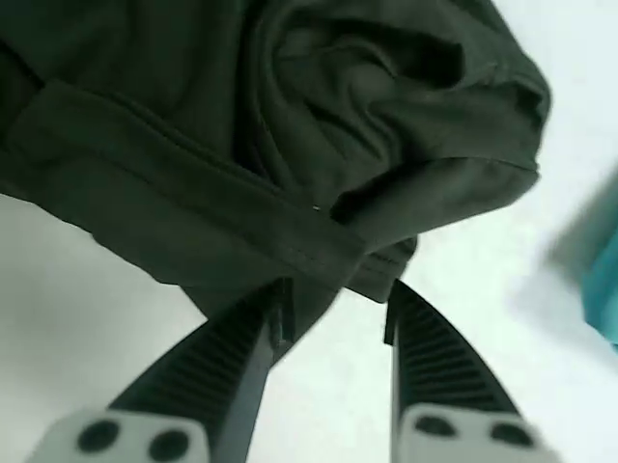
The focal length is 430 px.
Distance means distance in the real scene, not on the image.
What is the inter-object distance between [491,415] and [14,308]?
0.20 m

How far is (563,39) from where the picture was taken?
14.7cm

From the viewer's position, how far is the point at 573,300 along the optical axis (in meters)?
0.18

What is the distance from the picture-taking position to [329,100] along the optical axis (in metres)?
0.14

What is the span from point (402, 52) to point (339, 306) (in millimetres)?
103

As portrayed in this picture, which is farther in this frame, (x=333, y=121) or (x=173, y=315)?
(x=173, y=315)

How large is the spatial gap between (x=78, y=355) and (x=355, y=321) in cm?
12.8

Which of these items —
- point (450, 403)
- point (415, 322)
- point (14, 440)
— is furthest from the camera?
point (14, 440)

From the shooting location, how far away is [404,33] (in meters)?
0.13

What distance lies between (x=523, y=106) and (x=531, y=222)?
0.153ft

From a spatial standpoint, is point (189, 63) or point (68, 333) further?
point (68, 333)

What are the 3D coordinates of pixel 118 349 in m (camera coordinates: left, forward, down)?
(0.092, 0.199, 0.054)

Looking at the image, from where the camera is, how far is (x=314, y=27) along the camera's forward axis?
0.14 meters

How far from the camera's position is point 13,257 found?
18.3cm

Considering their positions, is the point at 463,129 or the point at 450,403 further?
the point at 463,129

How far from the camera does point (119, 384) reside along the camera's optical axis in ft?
0.68

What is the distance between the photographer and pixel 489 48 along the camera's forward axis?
132 mm

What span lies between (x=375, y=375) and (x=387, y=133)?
0.11 metres

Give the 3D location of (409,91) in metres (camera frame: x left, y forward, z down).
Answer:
(-0.030, 0.144, -0.046)

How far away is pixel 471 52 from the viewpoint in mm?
127

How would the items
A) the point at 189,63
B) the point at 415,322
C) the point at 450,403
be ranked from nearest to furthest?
the point at 450,403 < the point at 415,322 < the point at 189,63

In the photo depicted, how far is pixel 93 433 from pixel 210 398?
0.068 feet

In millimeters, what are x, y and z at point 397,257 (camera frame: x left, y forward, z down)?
(-31, 170, 10)
